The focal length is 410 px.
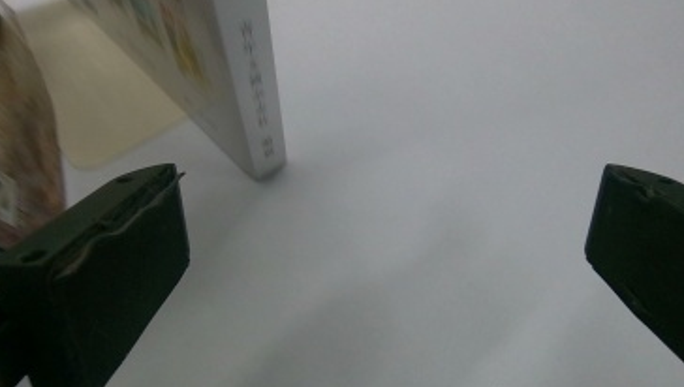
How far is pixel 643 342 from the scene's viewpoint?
140 millimetres

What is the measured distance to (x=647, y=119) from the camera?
7.64 inches

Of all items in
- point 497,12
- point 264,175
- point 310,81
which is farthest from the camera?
point 497,12

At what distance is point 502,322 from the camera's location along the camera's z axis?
14.4 cm

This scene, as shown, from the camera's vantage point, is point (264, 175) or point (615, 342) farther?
point (264, 175)

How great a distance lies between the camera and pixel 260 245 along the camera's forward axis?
6.30 inches

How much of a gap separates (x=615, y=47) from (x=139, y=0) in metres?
0.243

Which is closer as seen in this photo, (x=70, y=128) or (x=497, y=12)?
(x=70, y=128)

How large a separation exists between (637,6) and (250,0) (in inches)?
10.15

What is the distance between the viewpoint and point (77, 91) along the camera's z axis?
20.6cm

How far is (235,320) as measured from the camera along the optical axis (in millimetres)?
145

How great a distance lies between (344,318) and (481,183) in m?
0.083

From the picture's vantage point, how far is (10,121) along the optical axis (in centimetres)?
16.1

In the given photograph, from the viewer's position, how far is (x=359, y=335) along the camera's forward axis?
142 mm

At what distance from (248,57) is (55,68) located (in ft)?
0.486

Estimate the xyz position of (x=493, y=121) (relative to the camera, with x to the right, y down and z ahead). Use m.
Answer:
(0.073, -0.035, 0.193)

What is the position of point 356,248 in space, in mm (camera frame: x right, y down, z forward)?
(6, 21, 159)
